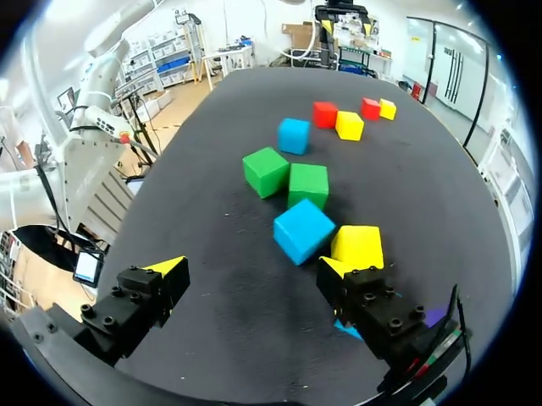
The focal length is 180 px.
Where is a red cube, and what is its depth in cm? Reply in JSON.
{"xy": [324, 112], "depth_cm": 21.6}
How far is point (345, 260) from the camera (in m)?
0.094
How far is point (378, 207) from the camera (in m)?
0.147
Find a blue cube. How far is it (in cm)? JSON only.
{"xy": [303, 227], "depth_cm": 11.0}
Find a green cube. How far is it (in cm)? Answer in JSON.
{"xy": [266, 168], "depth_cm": 14.7}
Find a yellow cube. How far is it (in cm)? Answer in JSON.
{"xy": [349, 126], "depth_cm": 19.9}
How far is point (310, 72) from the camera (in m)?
0.470
